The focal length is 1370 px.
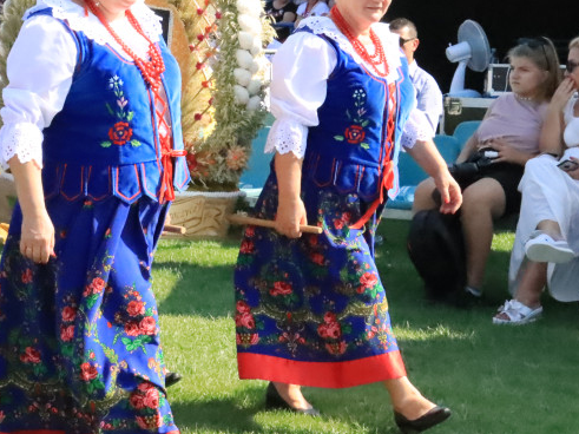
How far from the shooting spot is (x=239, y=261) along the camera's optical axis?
4.90 meters

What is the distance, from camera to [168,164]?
4005 millimetres

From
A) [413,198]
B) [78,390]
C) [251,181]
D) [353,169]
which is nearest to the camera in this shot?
[78,390]

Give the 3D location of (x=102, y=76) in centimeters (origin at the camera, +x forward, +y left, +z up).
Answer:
(378, 52, 39)

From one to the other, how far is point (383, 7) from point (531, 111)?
10.7 ft

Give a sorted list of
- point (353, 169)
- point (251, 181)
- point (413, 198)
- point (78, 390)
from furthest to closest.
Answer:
point (251, 181) > point (413, 198) > point (353, 169) > point (78, 390)

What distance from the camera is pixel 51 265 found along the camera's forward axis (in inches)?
152

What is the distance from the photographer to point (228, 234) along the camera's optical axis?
894 cm

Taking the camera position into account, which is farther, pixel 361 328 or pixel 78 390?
pixel 361 328

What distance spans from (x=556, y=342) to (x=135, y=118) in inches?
124

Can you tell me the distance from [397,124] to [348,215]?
1.23 ft

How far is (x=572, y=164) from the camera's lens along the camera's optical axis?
276 inches

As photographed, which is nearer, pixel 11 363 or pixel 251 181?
pixel 11 363

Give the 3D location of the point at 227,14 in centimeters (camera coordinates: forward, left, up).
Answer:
(870, 40, 129)

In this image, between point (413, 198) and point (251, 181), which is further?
point (251, 181)

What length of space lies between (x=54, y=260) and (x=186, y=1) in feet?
16.6

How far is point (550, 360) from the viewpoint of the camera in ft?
19.9

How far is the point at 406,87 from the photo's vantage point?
480 centimetres

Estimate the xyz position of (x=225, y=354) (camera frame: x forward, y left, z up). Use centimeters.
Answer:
(588, 27, -58)

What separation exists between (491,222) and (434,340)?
3.58ft

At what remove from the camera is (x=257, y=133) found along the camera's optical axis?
9.04 meters

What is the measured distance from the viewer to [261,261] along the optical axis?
4.81 metres

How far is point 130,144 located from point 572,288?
3.68 metres
